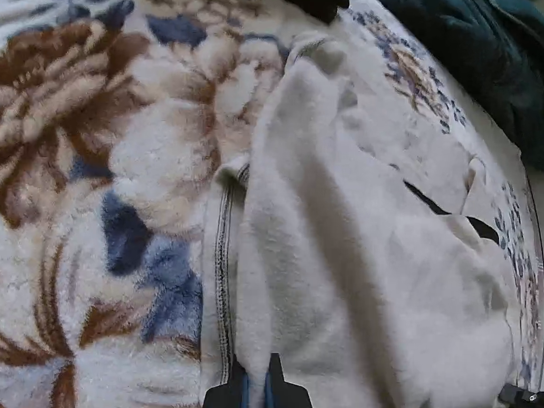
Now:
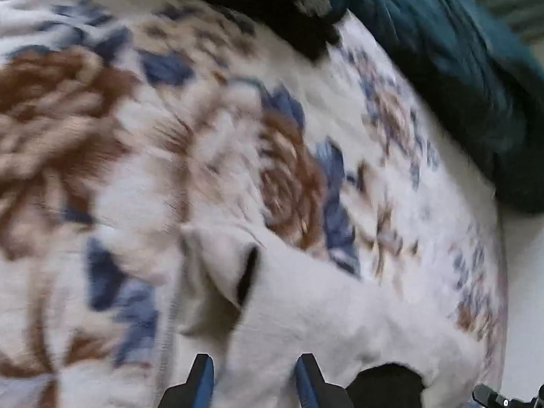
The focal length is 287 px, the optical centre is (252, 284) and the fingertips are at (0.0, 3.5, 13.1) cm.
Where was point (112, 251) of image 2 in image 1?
[133, 206]
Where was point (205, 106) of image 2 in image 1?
[222, 60]
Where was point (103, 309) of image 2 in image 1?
[126, 273]
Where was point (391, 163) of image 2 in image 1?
[421, 117]
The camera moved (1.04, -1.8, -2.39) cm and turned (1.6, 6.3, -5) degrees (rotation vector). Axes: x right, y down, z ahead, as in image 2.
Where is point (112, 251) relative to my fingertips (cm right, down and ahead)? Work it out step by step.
In image 1: (133, 206)
Lens distortion: too large to triangulate
Depth ≈ 12.7 cm
Right of the camera ≈ -6.8 cm
Down from the camera ≈ -1.6 cm
Offset = (right, down, depth) - fingertips = (-6.8, -1.6, 12.7) - (0.0, 3.5, 13.1) = (-6.8, -5.1, -0.4) cm
Between the fingers? no
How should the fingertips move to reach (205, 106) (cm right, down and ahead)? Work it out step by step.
In image 1: (222, 60)
Lens distortion: too large to triangulate
Depth ≈ 16.1 cm
Right of the camera ≈ -3.1 cm
Down from the camera ≈ -11.7 cm
Offset = (right, down, depth) - fingertips = (-3.1, -11.7, 16.1) - (0.0, 3.5, 13.1) = (-3.1, -15.2, 3.0) cm
Between the fingers? no
